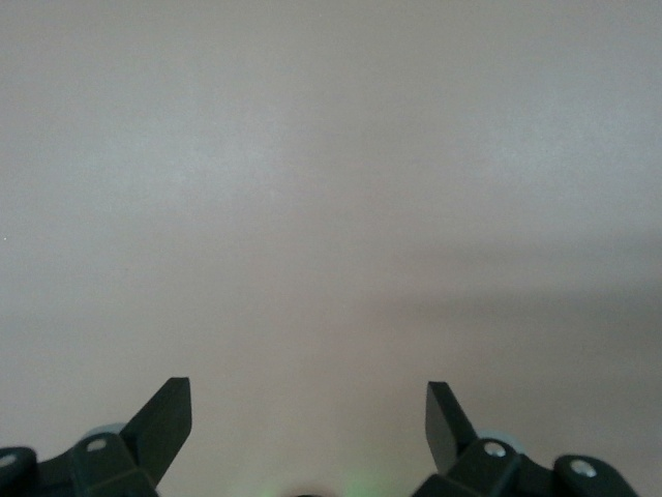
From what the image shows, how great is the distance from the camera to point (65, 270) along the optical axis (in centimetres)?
64.0

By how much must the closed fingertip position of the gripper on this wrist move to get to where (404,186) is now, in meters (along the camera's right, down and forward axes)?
(0.120, -0.165, 0.458)

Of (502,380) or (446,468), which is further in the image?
(502,380)

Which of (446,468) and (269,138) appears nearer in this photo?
(446,468)

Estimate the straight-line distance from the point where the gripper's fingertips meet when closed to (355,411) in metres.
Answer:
0.546

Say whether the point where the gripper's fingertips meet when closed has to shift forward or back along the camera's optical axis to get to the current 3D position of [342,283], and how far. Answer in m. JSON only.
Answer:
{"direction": "forward", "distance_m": 0.477}

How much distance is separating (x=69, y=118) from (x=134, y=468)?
68.0 cm

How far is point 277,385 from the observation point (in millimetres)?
663

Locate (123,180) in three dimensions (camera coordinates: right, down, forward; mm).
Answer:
(-329, -113, 622)

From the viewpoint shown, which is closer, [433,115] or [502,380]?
[433,115]

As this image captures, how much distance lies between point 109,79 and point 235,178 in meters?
0.241

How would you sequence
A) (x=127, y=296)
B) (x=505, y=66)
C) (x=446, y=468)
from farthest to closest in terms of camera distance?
(x=127, y=296) > (x=505, y=66) > (x=446, y=468)

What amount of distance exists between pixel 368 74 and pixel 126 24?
0.369 meters

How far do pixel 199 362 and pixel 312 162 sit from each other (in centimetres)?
37.5

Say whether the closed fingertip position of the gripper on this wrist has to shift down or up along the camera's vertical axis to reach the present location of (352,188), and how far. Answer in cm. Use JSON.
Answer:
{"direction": "up", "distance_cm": 16.1}

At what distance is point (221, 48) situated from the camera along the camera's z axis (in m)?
0.597

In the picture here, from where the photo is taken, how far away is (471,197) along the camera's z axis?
24.56 inches

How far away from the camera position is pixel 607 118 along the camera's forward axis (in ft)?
1.994

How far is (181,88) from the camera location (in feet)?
1.983

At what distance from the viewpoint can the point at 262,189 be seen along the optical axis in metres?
0.623

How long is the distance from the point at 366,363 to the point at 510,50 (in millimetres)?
533

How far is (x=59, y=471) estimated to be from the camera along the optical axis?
102mm

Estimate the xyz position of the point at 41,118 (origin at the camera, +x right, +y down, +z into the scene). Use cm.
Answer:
(-44.9, -20.6, 61.0)

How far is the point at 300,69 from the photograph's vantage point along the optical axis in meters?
0.601

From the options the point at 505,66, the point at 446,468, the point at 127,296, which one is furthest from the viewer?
the point at 127,296

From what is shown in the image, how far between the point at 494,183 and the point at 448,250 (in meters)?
0.125

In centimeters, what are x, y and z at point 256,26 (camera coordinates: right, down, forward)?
(-11.7, -33.7, 59.3)
